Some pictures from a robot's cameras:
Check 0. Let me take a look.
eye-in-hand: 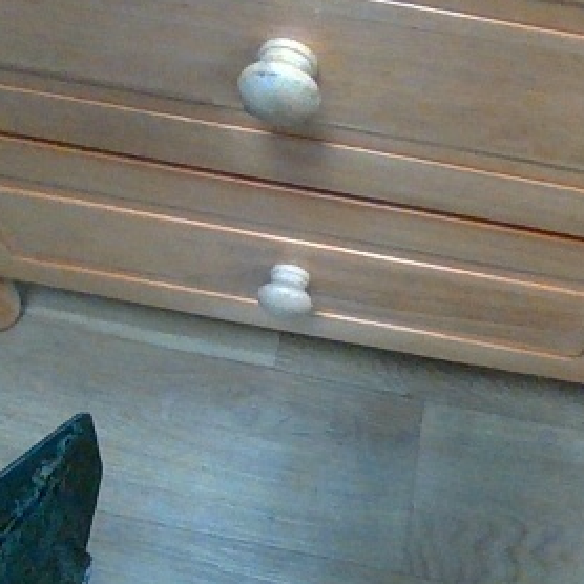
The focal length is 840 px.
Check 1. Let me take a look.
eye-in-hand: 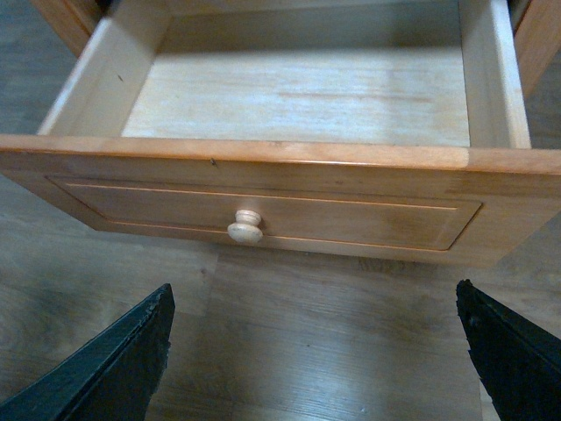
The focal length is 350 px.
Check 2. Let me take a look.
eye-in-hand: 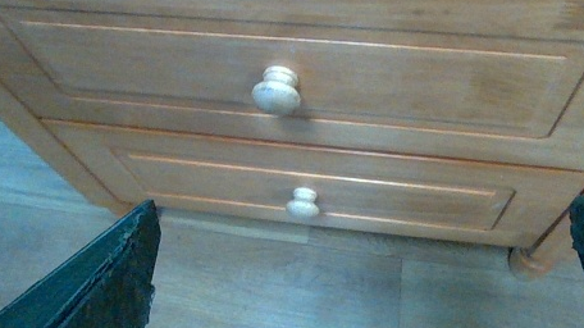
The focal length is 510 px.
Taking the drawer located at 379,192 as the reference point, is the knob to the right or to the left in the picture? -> left
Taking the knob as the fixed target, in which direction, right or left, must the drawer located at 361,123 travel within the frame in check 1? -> left
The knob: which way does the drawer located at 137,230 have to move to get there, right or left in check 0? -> right
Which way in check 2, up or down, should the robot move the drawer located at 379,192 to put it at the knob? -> up
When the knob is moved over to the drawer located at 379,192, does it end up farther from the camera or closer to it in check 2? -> farther
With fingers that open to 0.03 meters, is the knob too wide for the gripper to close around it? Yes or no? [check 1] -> no
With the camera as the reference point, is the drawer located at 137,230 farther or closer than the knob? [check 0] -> farther
